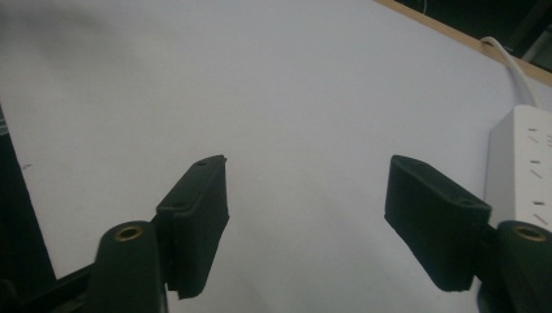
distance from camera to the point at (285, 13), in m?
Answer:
~0.398 m.
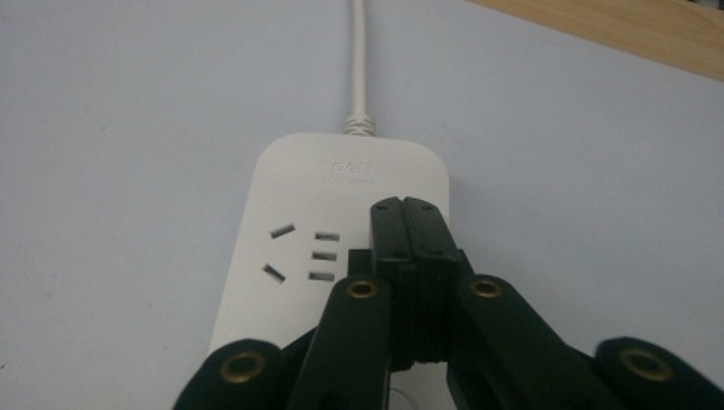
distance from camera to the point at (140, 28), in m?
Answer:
~0.196 m.
